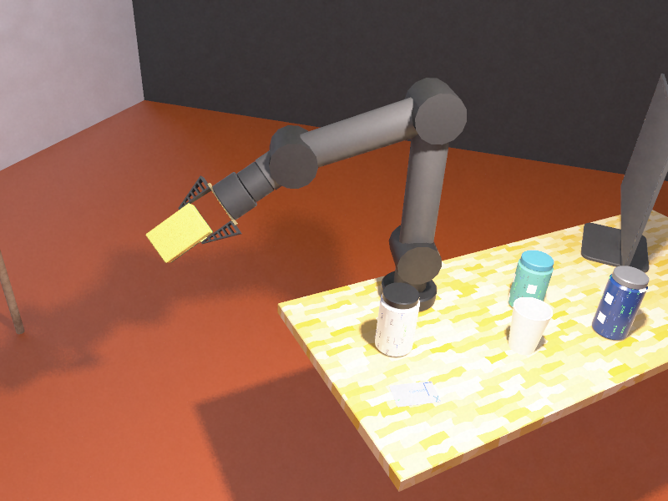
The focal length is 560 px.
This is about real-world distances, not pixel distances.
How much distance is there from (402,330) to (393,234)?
26.1 centimetres

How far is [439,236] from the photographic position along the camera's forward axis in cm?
285.8

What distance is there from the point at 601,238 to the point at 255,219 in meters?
1.758

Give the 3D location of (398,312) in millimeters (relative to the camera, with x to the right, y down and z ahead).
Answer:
(124, 119, 1073)

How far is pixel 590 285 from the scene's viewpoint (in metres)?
1.401

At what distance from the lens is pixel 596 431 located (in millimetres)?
1829

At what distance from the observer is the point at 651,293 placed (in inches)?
54.66

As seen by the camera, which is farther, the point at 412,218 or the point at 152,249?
the point at 152,249

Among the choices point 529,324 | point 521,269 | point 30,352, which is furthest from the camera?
point 30,352

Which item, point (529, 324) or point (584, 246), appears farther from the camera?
point (584, 246)

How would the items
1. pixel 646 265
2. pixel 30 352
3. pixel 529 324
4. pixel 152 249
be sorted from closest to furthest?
pixel 529 324, pixel 646 265, pixel 30 352, pixel 152 249

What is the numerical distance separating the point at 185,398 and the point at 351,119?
1174 millimetres

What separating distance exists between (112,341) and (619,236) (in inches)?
68.01

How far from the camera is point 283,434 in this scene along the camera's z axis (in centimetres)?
174.4

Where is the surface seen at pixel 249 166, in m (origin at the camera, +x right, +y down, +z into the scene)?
(-0.174, -0.172, 1.150)

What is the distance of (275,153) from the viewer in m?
1.106

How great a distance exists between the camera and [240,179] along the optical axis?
1.138m

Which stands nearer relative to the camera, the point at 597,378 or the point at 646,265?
the point at 597,378

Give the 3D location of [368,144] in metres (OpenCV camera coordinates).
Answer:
(0.068, -0.207, 1.099)

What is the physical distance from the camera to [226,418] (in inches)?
70.25

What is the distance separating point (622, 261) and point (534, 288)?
0.910ft

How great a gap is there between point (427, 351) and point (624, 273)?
446 mm

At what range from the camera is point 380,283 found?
1357mm
